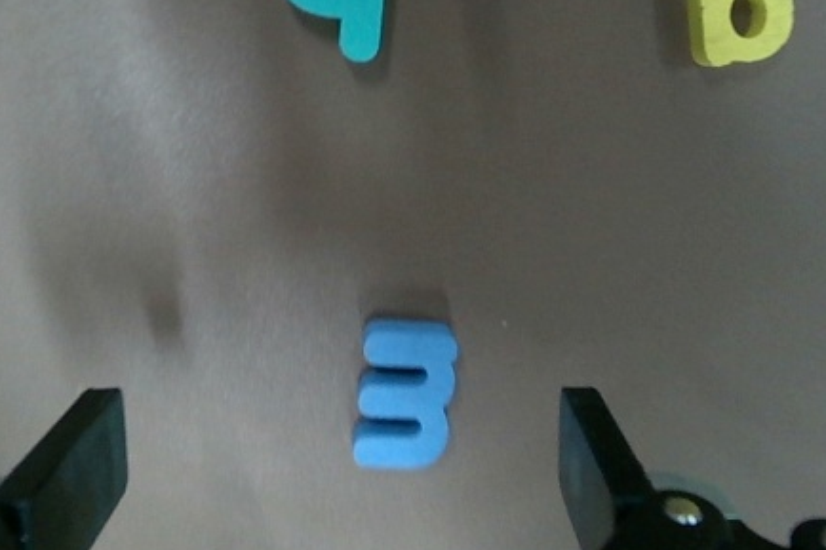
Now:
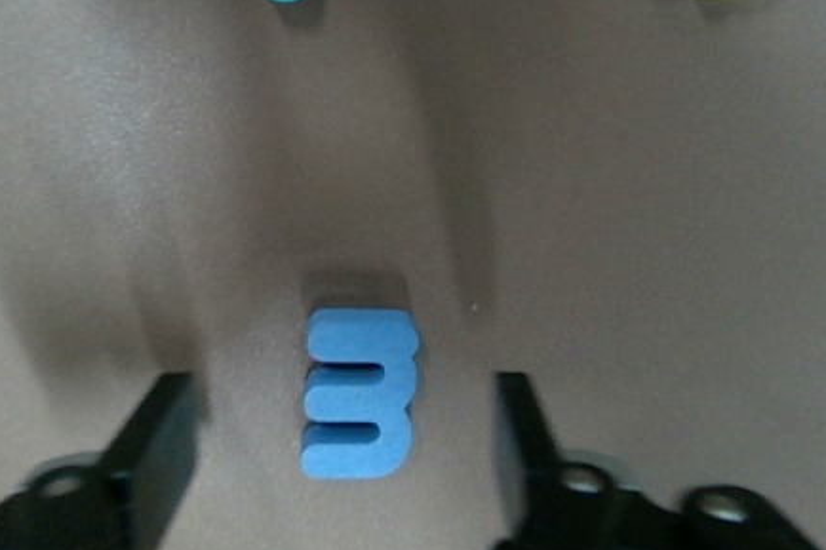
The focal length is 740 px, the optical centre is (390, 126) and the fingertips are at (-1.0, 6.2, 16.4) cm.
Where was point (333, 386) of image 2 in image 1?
[384, 387]
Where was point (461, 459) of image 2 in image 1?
[486, 454]
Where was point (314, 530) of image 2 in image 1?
[360, 513]
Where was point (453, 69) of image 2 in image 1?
[494, 121]
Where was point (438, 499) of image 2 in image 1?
[466, 489]
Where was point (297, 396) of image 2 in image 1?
[351, 394]
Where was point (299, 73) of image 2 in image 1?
[365, 120]
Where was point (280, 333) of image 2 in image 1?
[339, 339]
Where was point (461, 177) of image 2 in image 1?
[497, 212]
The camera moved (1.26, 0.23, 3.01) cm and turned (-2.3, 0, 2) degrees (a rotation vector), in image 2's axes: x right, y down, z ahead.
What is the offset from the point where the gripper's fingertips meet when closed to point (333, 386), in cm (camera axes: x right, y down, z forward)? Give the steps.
In image 1: (384, 387)
Lens distortion: small
Corrected for the turn = (384, 387) rotated by (2.3, 0, -2) degrees = (393, 354)
Parallax in x = 393 - 333 = 60 px
Pixels from centre = 393 - 390 = 3 px
Depth = (focal length * move right - pixels from centre * move ahead) / parallax = (740 * 1.26 - 3 * 3.01) / 60 = (932.4 - 9.03) / 60 = 923.37 / 60 = 15.4 cm
Right of the camera = (x - centre x) * depth / focal length = (333 - 390) * 15.4 / 740 = -1.2 cm
Down from the camera = (y - centre y) * depth / focal length = (386 - 126) * 15.4 / 740 = 5.4 cm
From the fingertips = (right, down, depth) - fingertips = (-1.2, 5.4, 15.4) - (-1.0, 6.2, 16.4) = (-0.2, -0.8, -1.0) cm
Between the fingers? yes
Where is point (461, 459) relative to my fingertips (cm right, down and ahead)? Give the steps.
In image 1: (486, 454)
Lens distortion: small
Corrected for the turn = (486, 454) rotated by (2.3, 0, -2) degrees = (495, 416)
Parallax in y = 416 - 459 = -43 px
Pixels from centre = 416 - 126 = 290 px
Depth = (focal length * move down - pixels from centre * move ahead) / parallax = (740 * 0.23 - 290 * 3.01) / (-43) = (170.2 - 872.9) / (-43) = -702.7 / (-43) = 16.3 cm
Right of the camera = (x - centre x) * depth / focal length = (461 - 390) * 16.3 / 740 = 1.6 cm
Down from the camera = (y - centre y) * depth / focal length = (459 - 126) * 16.3 / 740 = 7.3 cm
From the fingertips = (right, down, depth) - fingertips = (1.6, 7.3, 16.3) - (-1.0, 6.2, 16.4) = (2.6, 1.1, -0.1) cm
Between the fingers? maybe
